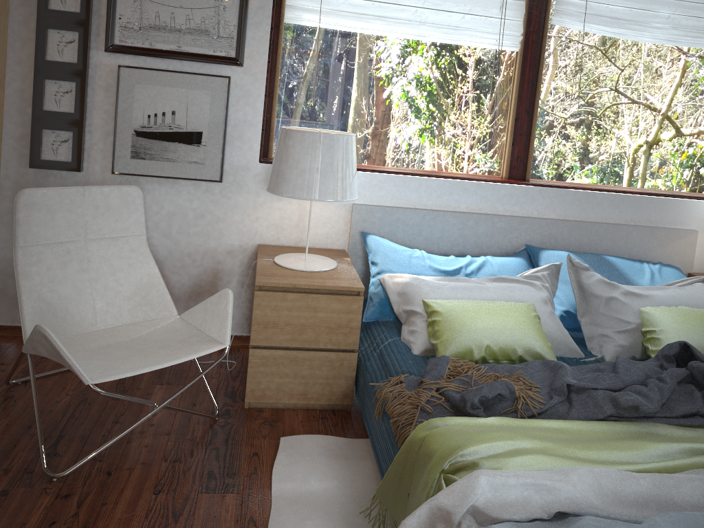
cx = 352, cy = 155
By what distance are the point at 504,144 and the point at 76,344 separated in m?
2.21

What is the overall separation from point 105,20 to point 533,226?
2298 millimetres

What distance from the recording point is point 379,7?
2992 millimetres

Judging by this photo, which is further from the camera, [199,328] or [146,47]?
[146,47]

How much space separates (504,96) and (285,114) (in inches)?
45.6

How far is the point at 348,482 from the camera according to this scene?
1.92 m

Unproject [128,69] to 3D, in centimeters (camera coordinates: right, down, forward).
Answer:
(-102, -39, 273)

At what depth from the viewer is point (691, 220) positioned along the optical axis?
3.23 m

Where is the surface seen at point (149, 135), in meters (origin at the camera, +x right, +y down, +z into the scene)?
(-0.94, -0.09, 2.78)

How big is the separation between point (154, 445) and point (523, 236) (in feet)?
6.38

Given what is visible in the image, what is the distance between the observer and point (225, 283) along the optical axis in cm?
292

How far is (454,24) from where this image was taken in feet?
10.0

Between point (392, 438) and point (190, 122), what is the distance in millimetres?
1650

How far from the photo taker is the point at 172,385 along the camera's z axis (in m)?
2.49

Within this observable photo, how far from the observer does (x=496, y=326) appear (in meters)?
2.25

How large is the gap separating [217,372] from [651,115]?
261cm

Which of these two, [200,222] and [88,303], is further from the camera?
[200,222]

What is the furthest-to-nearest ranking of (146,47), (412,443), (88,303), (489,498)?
(146,47) → (88,303) → (412,443) → (489,498)

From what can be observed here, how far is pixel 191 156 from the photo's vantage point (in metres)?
2.81

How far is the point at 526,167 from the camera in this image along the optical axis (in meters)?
3.22

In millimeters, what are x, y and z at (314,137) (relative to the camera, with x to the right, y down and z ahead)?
(-152, -73, 2439)

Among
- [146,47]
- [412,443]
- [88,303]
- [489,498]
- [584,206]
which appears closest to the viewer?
[489,498]

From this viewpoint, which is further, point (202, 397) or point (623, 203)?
point (623, 203)
